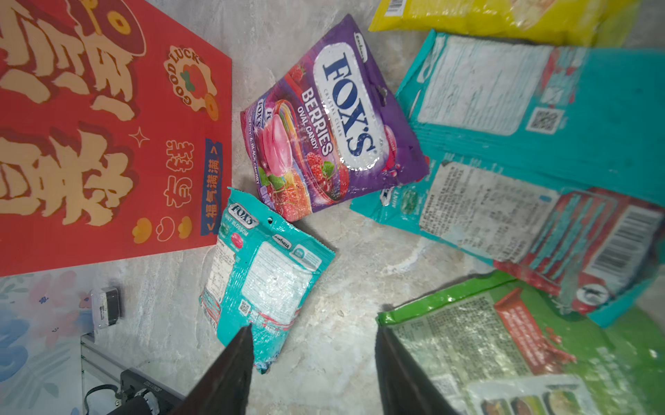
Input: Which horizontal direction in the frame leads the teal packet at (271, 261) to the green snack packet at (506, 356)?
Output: right
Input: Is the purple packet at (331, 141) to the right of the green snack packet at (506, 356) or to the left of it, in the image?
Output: left
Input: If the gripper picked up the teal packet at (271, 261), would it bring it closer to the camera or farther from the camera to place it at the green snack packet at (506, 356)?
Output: closer
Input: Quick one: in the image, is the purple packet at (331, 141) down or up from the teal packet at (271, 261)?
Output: up
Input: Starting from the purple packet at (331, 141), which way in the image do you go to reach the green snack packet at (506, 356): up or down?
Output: down
